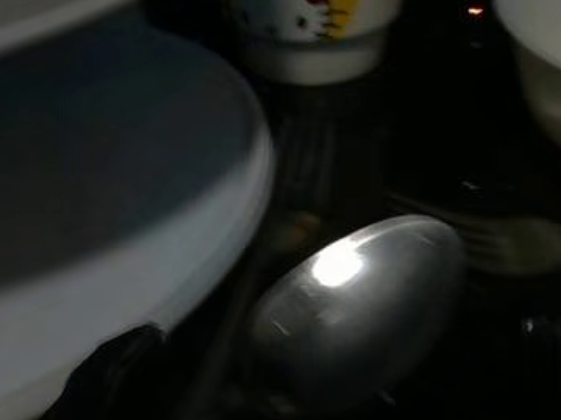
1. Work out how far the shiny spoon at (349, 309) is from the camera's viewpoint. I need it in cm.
About 16.6 centimetres.
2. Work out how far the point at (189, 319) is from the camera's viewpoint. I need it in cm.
About 18.1 centimetres.
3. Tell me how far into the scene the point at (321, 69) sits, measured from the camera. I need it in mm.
About 271 millimetres.
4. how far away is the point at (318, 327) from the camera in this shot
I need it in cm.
About 16.5 centimetres.
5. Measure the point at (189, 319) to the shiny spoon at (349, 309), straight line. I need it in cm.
About 4.6 centimetres.
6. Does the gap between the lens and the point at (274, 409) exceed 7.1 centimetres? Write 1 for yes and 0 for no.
1
